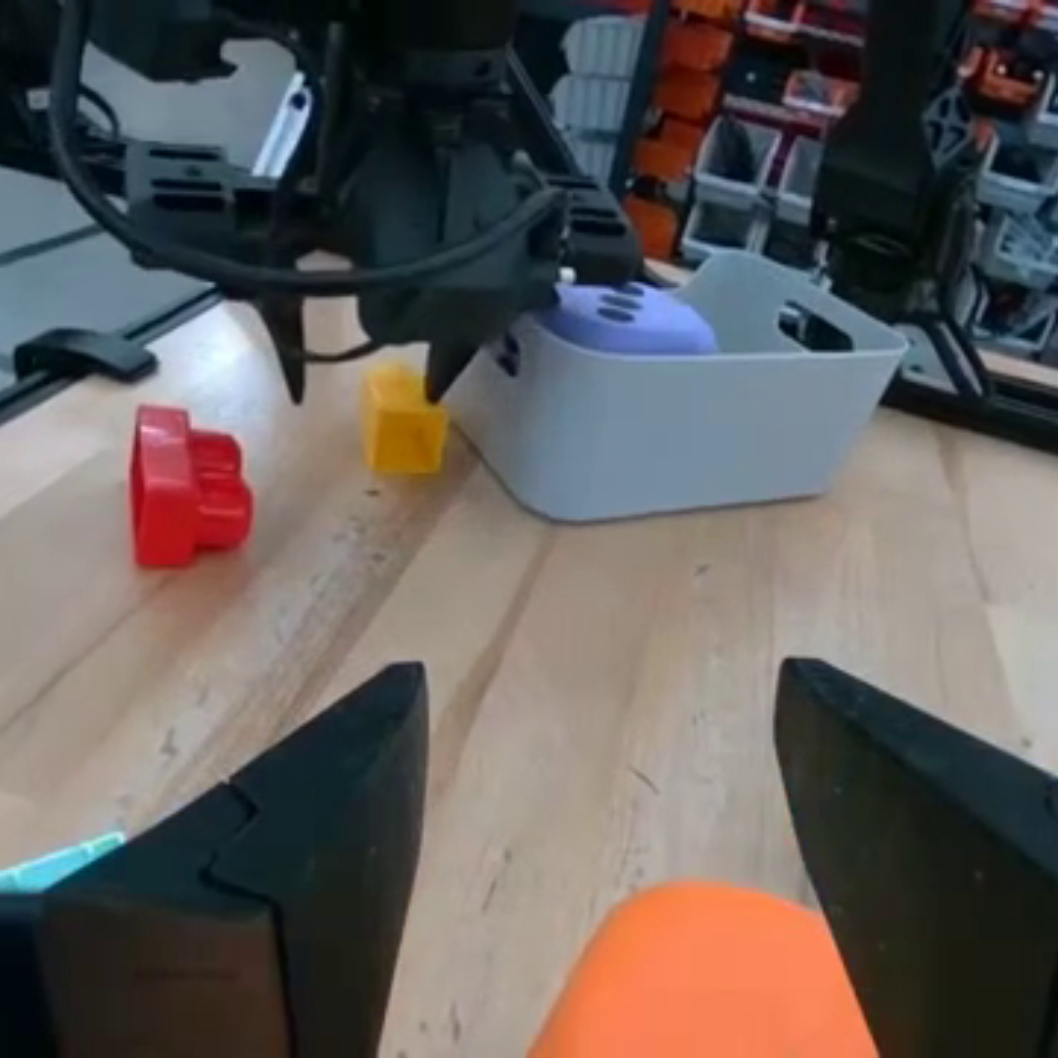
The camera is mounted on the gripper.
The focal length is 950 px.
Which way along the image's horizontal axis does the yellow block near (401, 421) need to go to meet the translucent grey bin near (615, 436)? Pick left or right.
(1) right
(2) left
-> 1
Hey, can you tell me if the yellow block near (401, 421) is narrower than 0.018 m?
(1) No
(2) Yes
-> 1
